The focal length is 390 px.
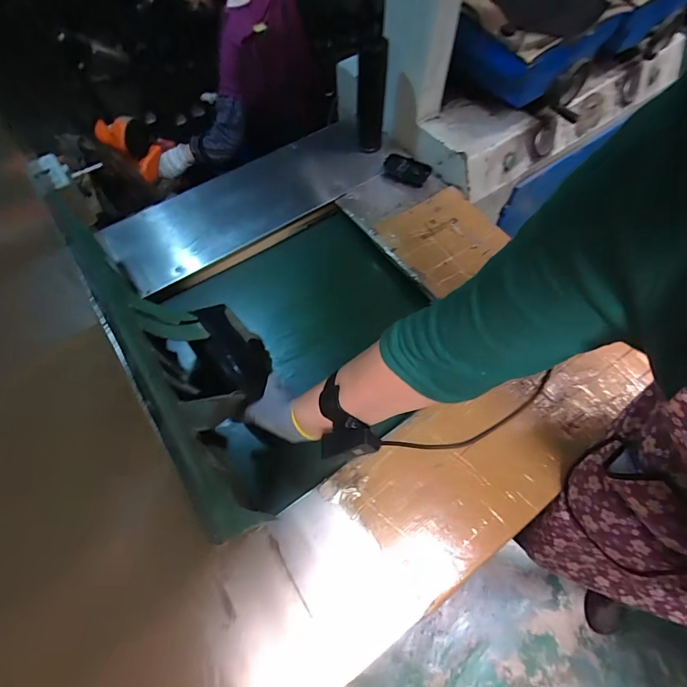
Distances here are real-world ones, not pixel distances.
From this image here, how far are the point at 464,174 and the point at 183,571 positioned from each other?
0.95 m

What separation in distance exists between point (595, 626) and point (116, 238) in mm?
1690

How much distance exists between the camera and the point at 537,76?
811mm

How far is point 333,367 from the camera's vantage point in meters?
0.80

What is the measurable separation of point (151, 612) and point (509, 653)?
1135 mm

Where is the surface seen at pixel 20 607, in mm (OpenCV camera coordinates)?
(-337, 275, 406)

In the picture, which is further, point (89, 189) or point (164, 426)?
point (89, 189)

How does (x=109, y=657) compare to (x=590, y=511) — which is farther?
(x=590, y=511)

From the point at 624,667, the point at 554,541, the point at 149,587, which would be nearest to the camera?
the point at 149,587

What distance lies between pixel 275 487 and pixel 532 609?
1.03 metres

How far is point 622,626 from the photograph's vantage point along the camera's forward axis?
3.738ft

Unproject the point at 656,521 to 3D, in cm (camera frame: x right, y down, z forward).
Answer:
(32.4, 18.4, 40.4)

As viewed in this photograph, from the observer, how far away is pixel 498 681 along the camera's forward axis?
1.10 m

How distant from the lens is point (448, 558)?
0.58 m

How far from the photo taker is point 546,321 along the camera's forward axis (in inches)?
10.23

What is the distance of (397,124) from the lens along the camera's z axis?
105.2cm

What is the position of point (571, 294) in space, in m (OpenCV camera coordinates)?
(0.139, -0.030, 0.238)

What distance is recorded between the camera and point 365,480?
62.8 centimetres

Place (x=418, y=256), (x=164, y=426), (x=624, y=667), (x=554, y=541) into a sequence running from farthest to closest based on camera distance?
(x=624, y=667), (x=418, y=256), (x=554, y=541), (x=164, y=426)

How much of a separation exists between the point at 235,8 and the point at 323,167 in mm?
688

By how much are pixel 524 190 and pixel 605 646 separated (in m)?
1.33

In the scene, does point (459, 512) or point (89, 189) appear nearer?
point (459, 512)

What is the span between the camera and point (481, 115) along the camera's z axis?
37.72 inches
